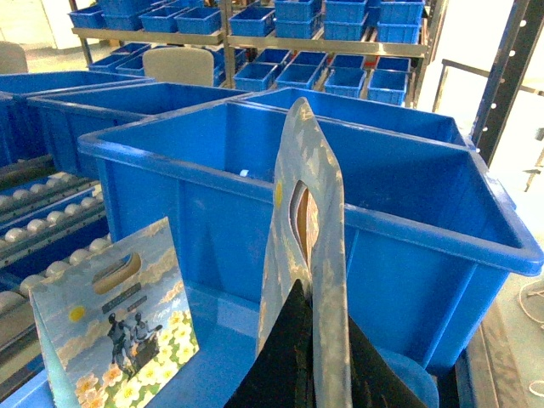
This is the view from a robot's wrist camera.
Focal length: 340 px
Q1. If you measured from the camera, would the flower gift bag located at (302, 230) or the spot at (71, 127) be closer?
A1. the flower gift bag located at (302, 230)

Q2. What's the length of the vector from the flower gift bag located at (302, 230) to the spot at (243, 191)? I need it in centimeters. A rough figure will do. Spell it out.
A2. twenty-one centimetres

Q3. Out of the spot at (529, 21) and the spot at (243, 191), which is closer in?
A3. the spot at (243, 191)

